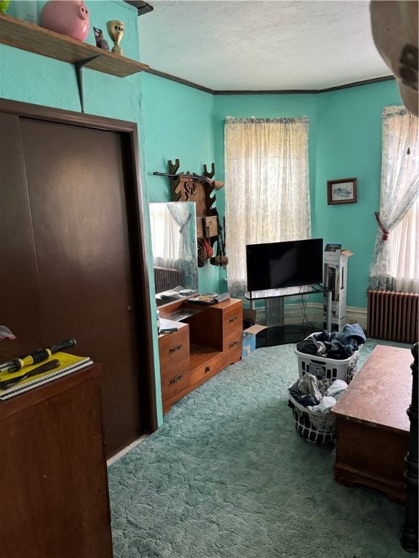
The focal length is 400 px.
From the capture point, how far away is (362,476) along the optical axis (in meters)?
2.07

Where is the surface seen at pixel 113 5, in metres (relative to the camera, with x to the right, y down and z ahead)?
(-0.51, -1.47, 2.17)

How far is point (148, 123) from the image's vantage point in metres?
3.43

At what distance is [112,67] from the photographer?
6.70 feet

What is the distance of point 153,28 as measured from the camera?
2.64m

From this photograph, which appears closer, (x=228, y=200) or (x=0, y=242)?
(x=0, y=242)

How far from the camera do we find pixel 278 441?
252cm

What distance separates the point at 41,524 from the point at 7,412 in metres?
0.39

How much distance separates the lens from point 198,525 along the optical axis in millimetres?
1896

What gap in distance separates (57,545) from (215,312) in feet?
7.87

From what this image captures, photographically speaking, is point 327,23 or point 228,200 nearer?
point 327,23

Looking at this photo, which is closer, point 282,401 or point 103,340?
point 103,340

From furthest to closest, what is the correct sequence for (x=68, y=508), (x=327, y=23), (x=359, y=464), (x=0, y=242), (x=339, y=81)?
(x=339, y=81), (x=327, y=23), (x=359, y=464), (x=0, y=242), (x=68, y=508)

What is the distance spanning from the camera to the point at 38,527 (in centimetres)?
117

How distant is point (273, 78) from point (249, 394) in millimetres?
2939

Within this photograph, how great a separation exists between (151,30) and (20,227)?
1720mm

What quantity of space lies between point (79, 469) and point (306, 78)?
3929 millimetres

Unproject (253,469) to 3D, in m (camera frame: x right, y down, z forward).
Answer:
(0.25, 1.07, 2.27)

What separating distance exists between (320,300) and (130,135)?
324 cm

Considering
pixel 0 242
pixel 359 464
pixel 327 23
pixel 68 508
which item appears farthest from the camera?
pixel 327 23

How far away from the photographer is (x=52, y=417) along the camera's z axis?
1175 millimetres

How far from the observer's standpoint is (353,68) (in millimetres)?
3678

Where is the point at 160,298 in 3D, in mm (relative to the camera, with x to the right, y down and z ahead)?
(-413, 162, 3404)
